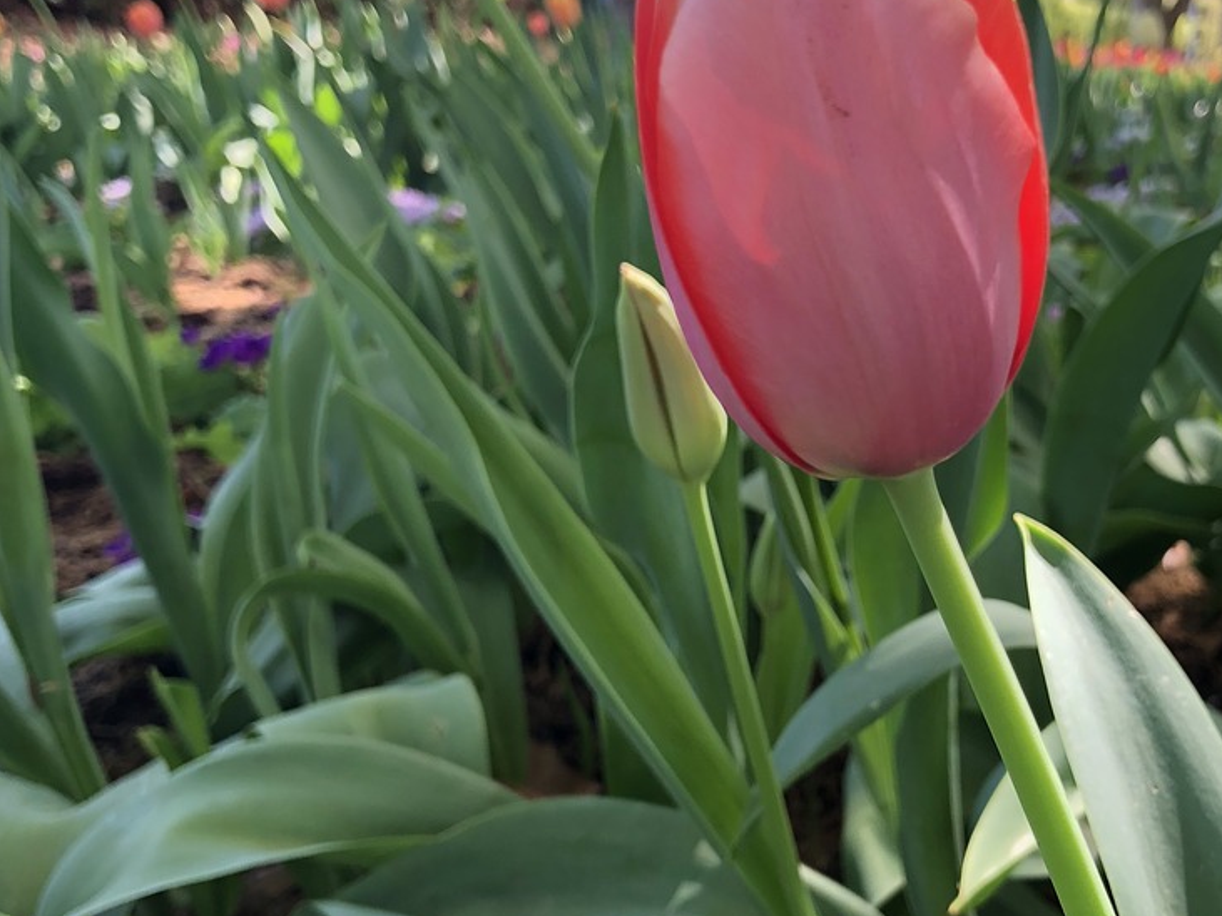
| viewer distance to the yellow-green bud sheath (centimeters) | 28 |
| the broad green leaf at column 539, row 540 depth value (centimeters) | 34 |
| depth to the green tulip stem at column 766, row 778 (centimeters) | 32 |
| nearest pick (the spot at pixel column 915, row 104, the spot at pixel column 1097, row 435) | spot at pixel column 915, row 104 |
